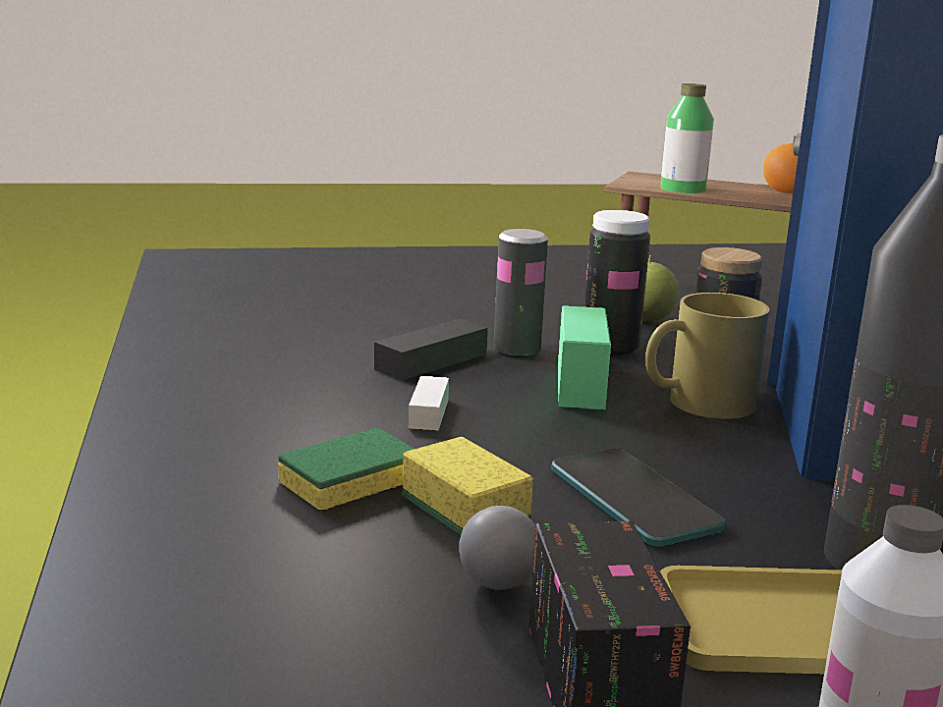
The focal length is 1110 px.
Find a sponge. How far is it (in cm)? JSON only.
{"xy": [344, 468], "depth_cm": 87.4}
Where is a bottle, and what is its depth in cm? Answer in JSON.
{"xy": [688, 142], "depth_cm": 134.7}
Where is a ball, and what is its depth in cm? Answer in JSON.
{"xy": [498, 547], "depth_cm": 73.1}
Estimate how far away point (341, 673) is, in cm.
66.6
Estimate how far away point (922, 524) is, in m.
0.59
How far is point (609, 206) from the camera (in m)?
5.07
